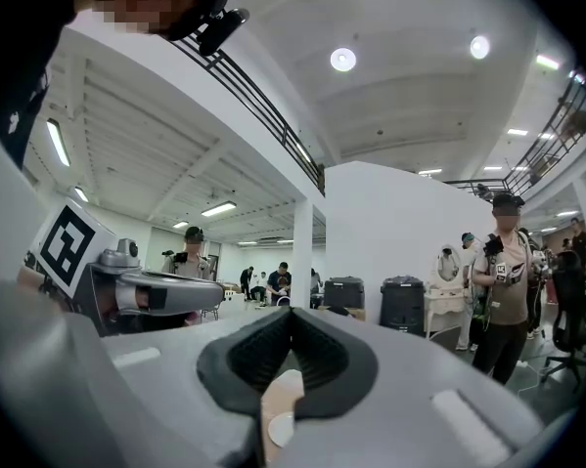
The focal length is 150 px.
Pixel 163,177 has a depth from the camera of 2.01 metres.
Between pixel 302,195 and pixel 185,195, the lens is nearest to pixel 302,195.
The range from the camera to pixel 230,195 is 2.79 metres.
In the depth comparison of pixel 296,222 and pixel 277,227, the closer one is pixel 296,222.
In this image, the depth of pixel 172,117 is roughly 1.05 metres.
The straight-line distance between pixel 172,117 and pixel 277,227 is 3.91 metres.
